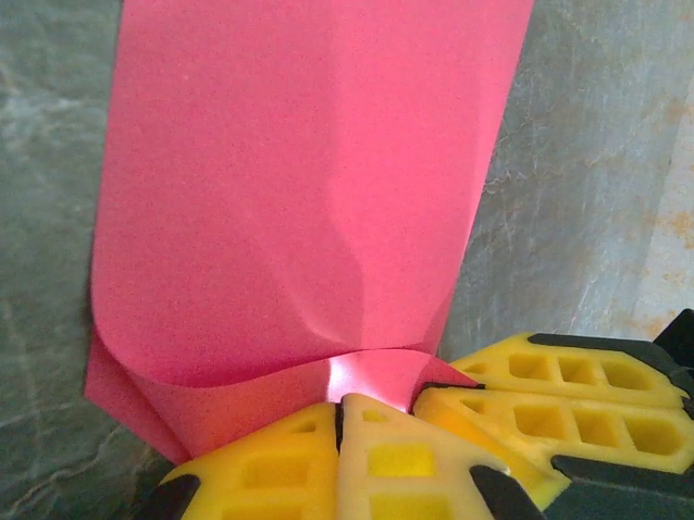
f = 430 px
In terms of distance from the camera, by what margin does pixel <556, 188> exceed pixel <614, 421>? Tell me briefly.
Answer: Seen from the camera, pixel <556, 188> lies further off than pixel <614, 421> by about 8.5 centimetres.
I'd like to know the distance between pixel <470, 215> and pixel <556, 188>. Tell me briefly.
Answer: In the real scene, pixel <470, 215> and pixel <556, 188> are separated by 8.5 centimetres, point to point.
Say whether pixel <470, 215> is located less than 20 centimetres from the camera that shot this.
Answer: Yes.
